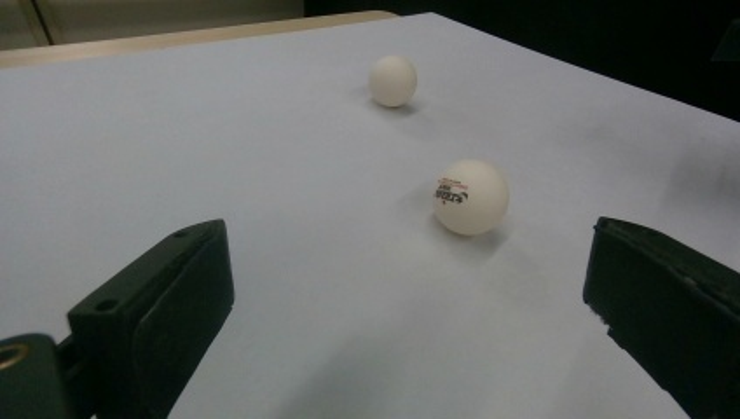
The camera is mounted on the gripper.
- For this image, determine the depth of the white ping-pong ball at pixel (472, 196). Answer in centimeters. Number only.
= 18.4
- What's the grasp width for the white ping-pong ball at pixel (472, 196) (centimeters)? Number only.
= 3.7
